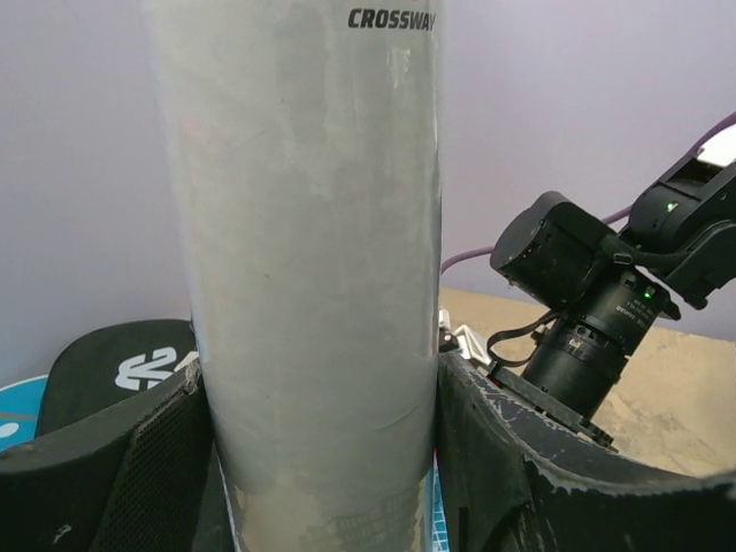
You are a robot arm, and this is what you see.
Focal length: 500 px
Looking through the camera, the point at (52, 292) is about 60.3 centimeters away.
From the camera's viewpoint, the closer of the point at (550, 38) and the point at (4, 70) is the point at (4, 70).
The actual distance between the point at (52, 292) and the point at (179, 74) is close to 63.6 centimeters.
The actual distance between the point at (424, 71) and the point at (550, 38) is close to 68.3 centimeters.
